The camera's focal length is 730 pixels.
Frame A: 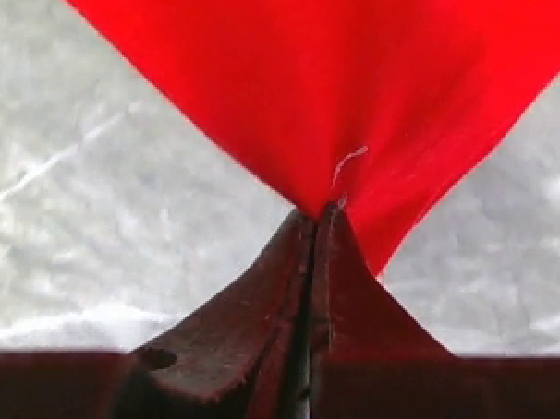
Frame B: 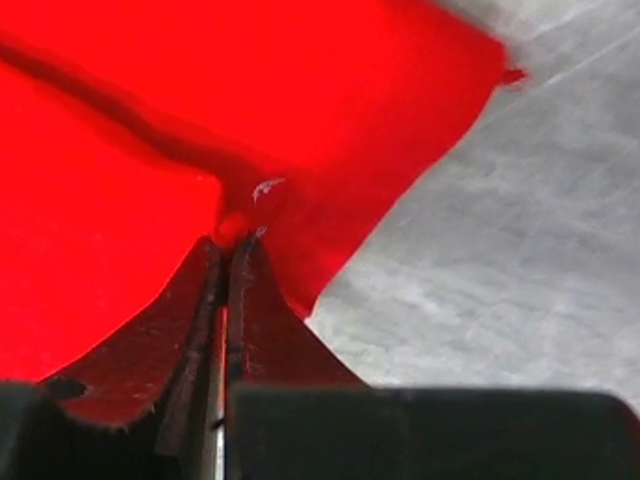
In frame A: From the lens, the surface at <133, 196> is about 18.5 centimeters away.
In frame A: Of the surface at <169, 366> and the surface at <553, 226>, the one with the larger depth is the surface at <553, 226>.
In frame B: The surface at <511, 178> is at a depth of 15.1 centimeters.
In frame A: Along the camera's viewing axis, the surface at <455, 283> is 22.9 centimeters out.
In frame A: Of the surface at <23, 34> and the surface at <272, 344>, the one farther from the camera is the surface at <23, 34>.
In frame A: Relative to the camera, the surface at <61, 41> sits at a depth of 15.0 centimeters.
